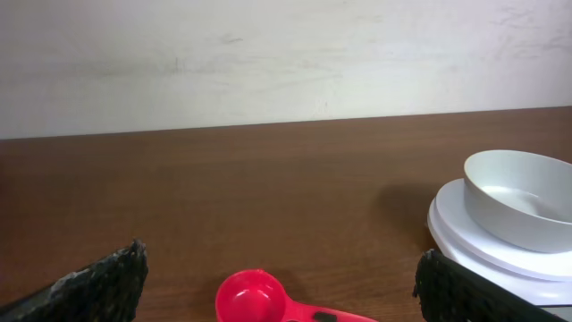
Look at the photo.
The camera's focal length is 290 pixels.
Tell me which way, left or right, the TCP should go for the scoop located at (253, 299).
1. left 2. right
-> 1
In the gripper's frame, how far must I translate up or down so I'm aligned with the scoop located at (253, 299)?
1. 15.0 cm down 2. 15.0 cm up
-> 1
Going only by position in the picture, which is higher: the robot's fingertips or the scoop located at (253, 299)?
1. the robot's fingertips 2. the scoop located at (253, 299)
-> 1
